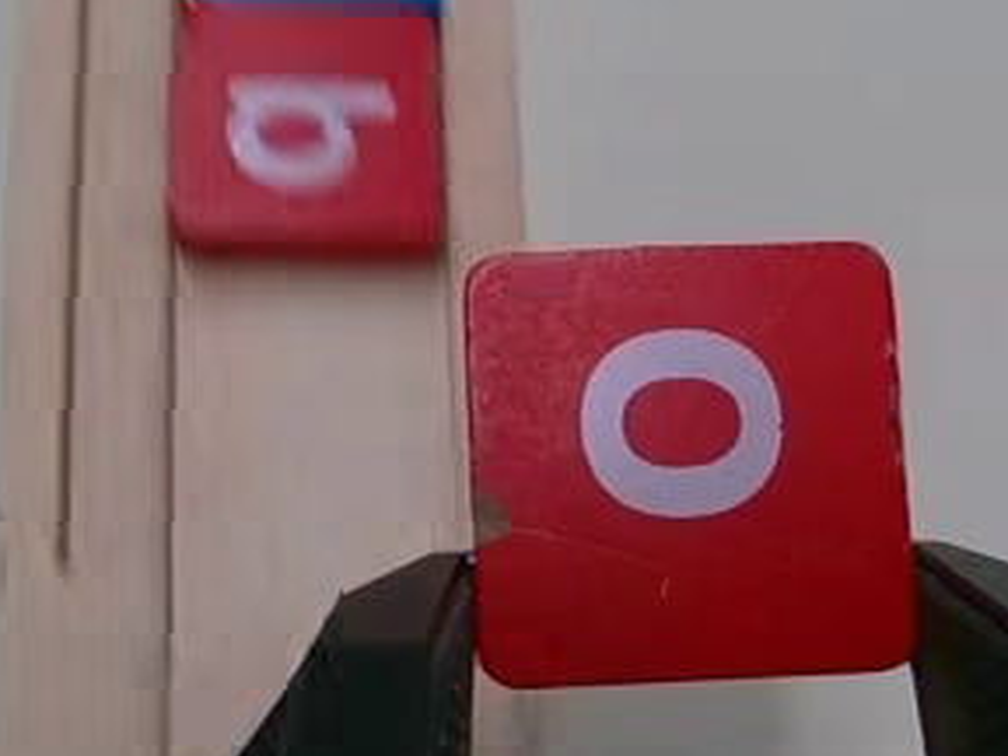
A grasp on the red tile at [687, 411] requires a jaw opening of about 2.9 centimeters.
